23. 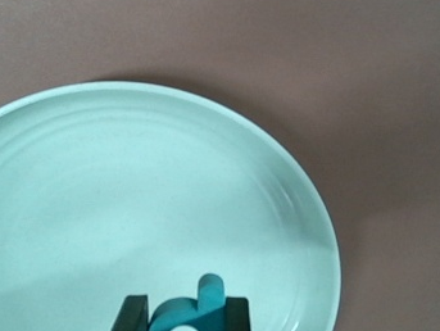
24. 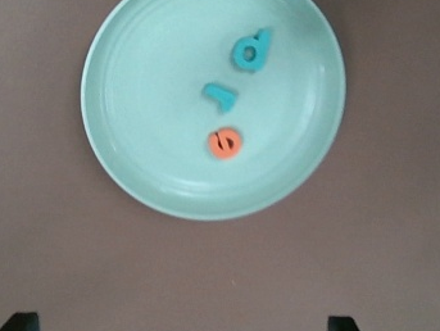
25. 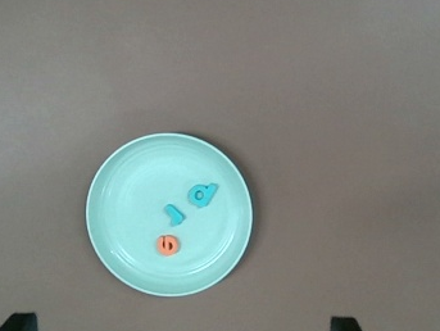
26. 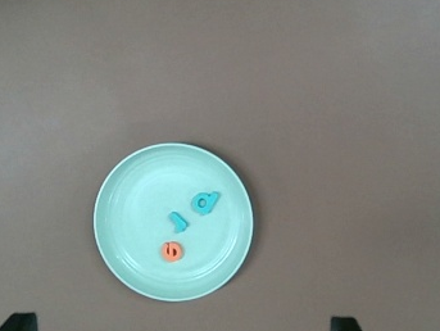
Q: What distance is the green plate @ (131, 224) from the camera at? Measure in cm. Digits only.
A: 63.9
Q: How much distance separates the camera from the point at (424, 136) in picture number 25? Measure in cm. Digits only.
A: 58.6
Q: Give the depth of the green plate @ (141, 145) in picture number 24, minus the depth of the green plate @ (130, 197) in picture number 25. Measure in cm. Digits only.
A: -21.8
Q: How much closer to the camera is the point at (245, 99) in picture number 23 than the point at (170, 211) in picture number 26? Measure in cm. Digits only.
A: 41.0
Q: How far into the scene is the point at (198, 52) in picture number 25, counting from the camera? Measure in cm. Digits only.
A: 58.7
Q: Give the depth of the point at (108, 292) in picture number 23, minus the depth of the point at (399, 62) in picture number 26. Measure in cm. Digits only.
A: -35.6
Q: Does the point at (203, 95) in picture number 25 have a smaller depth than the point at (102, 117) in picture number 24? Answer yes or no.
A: No.
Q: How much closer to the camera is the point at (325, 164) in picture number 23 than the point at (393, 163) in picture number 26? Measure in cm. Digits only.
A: 37.7
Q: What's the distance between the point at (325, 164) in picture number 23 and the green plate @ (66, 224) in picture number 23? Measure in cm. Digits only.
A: 12.5
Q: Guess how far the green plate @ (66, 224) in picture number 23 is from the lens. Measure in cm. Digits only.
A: 23.2
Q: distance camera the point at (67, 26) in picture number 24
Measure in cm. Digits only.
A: 35.6
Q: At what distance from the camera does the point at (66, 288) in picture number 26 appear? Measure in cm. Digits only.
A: 66.2
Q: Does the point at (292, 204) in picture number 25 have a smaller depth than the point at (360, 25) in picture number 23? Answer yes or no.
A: No.
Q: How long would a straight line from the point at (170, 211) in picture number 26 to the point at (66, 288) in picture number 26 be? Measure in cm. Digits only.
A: 17.9
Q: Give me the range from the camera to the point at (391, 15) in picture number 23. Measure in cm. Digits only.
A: 21.7
